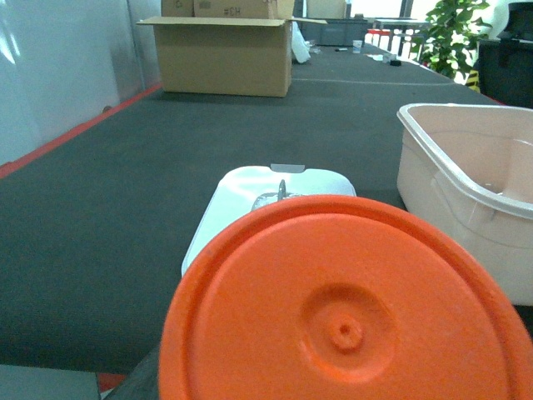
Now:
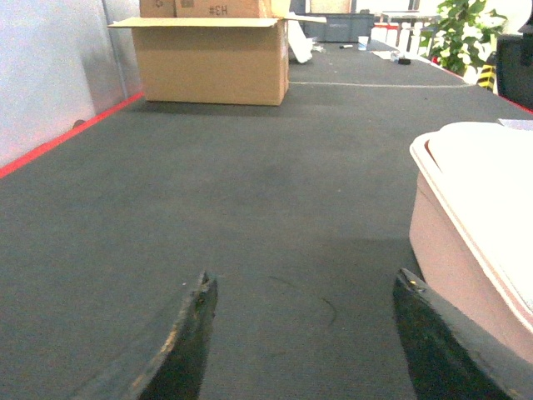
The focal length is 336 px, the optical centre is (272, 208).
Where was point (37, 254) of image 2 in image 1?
[104, 198]
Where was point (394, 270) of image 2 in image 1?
hidden
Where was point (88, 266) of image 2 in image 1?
[147, 205]
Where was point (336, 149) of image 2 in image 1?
[337, 130]
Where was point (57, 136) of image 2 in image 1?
[91, 118]
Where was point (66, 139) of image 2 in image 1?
[100, 120]
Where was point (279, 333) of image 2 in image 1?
hidden
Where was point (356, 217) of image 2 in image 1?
[355, 175]
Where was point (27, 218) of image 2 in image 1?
[87, 175]
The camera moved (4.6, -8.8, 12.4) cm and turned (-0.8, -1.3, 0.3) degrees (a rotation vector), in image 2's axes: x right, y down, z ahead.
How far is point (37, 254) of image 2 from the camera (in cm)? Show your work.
In image 1: (104, 198)
Lens distortion: small
With the camera's turn undone = (104, 198) rotated by (0.8, 1.3, -0.3) degrees = (113, 194)
Parallax in x = 113 − 37 = 76 px
Pixels from centre = 113 − 272 = -159 px
Depth = (focal length × move right − pixels from centre × move ahead) ÷ parallax = (336 × 4.6 − (-159) × 12.4) ÷ 76 = (1545.6 − (-1971.6)) ÷ 76 = 3517.2 ÷ 76 = 46.3 cm
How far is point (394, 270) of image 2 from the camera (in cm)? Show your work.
In image 1: hidden, so can't triangulate
Estimated depth ≈ 42.2 cm
